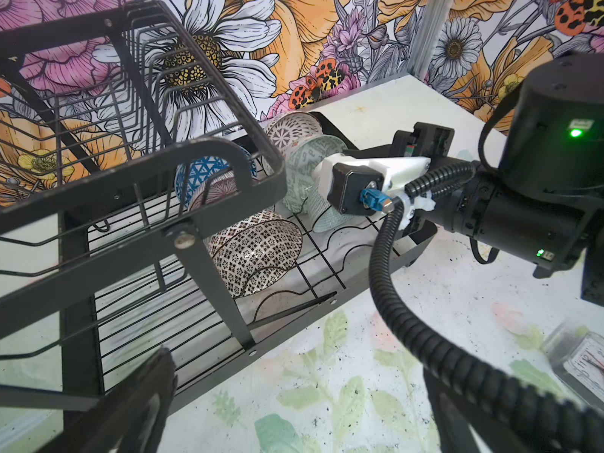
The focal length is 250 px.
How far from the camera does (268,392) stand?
28.5 cm

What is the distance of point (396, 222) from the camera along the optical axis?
0.511 feet

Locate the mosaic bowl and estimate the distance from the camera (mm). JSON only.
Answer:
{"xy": [256, 251], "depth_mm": 348}

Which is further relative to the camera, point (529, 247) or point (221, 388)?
point (221, 388)

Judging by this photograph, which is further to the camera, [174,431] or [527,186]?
[174,431]

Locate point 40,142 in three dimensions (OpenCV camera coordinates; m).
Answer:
(-0.409, -0.122, 0.390)

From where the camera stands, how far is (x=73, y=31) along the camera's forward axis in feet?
0.749

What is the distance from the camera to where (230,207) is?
111mm

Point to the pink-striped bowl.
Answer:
[217,190]

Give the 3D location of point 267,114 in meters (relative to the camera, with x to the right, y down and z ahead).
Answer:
(-0.077, -0.237, 0.566)

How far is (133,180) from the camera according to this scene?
0.079 m

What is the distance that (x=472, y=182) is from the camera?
0.198 meters

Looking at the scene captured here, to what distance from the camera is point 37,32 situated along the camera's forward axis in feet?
0.715

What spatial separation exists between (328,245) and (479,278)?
0.701 ft

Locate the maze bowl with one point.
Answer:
(300, 168)

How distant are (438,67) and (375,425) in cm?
75.1

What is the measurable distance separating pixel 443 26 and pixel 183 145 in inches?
30.34

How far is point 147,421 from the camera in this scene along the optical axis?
8.1 cm

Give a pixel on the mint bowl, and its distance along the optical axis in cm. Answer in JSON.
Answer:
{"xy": [323, 217], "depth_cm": 38.5}

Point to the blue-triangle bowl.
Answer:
(202, 173)

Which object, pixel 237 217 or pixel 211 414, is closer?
pixel 237 217

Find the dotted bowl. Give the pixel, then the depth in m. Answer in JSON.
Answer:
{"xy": [289, 129], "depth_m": 0.361}

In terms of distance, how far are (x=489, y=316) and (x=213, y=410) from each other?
0.346 meters
